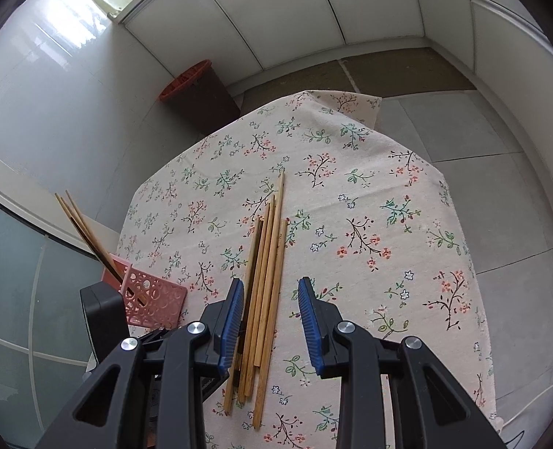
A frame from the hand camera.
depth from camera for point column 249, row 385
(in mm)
Close to 191 millimetres.
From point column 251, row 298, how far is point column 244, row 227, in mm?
Around 93 millimetres, point to point.
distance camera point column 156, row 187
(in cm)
Depth: 44.3 centimetres.
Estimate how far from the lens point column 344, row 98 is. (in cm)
36.1 centimetres or so.
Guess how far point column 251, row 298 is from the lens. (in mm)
Approximately 235 millimetres.
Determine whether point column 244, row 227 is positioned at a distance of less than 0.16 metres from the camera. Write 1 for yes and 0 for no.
0
